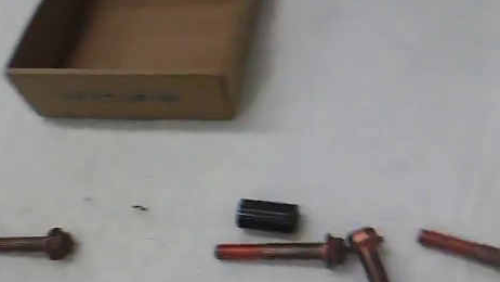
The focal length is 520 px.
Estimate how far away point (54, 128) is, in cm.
38.0
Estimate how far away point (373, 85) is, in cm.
33.5
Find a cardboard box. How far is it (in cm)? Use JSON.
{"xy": [140, 40], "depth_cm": 39.4}
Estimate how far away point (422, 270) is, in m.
0.279
